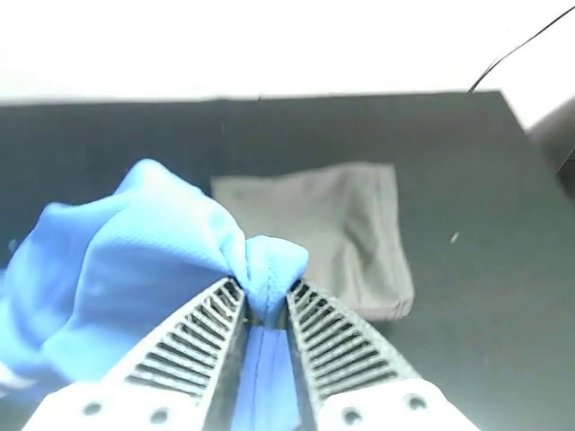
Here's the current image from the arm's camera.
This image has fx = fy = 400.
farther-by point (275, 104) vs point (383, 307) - 5.1 inches
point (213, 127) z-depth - 19.2 inches
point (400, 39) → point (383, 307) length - 13.6 inches
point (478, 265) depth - 17.8 inches
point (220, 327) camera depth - 4.1 inches
